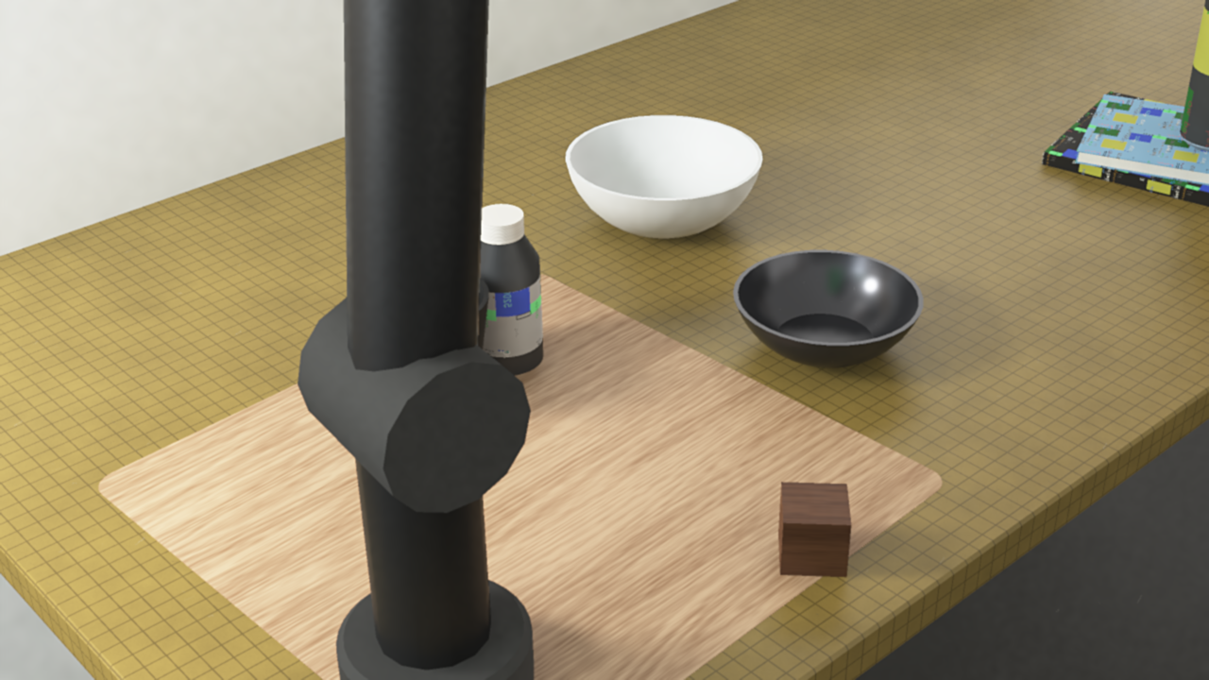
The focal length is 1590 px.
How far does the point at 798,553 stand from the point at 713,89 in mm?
674

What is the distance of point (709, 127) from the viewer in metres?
1.250

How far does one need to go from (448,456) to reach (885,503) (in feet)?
1.095

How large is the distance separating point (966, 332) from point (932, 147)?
29.6 centimetres

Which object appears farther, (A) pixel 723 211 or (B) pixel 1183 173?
(B) pixel 1183 173

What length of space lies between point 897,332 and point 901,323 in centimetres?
4.7

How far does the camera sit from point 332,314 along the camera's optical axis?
71.1cm

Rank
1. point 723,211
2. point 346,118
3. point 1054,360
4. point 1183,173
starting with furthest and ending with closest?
1. point 1183,173
2. point 723,211
3. point 1054,360
4. point 346,118

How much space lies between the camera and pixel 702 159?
4.121ft

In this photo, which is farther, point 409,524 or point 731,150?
point 731,150

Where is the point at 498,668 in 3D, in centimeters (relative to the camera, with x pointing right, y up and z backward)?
(-5.1, -15.7, -76.0)

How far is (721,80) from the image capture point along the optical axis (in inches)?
57.33

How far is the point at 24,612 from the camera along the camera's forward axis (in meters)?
1.330

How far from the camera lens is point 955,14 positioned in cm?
159.3

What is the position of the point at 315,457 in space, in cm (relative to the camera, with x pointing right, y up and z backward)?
(-17.6, -7.2, -96.6)

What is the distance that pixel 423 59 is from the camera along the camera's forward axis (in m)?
0.606

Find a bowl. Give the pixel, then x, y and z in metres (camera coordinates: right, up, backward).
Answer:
(663,173), at (0.047, 0.133, -1.262)

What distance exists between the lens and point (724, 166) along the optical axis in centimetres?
124.3
